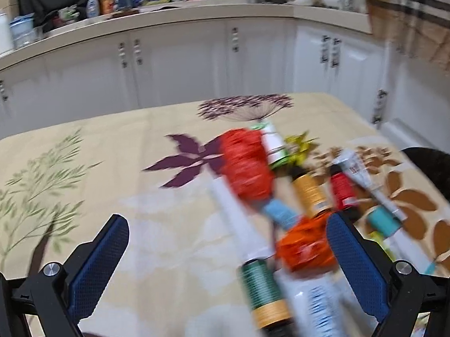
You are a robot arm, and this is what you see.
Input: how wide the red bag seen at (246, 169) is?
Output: 4.7 centimetres
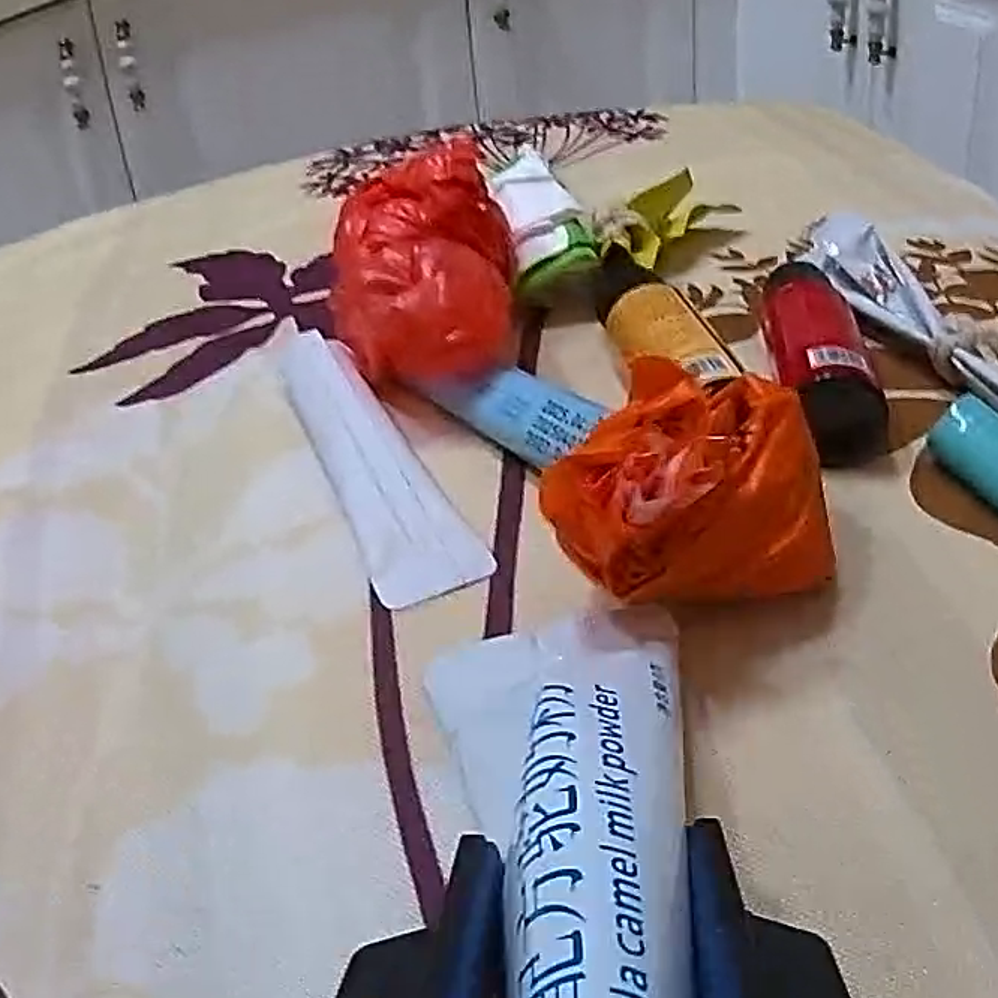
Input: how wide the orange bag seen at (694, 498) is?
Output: 4.9 centimetres
